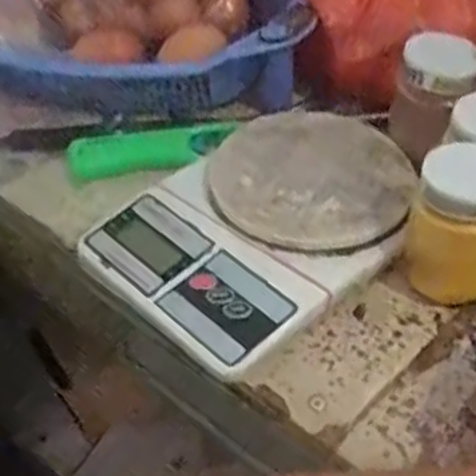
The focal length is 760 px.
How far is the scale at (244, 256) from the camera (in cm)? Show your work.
Edge pixels: (146, 319), (383, 133)
Real size ≈ 19.1 cm
Size in the image = √((383 - 146)² + (319 - 133)²) = 301 px
Depth = focal length × real size / size in the image = 760 × 19.1 / 301 = 48.2 cm
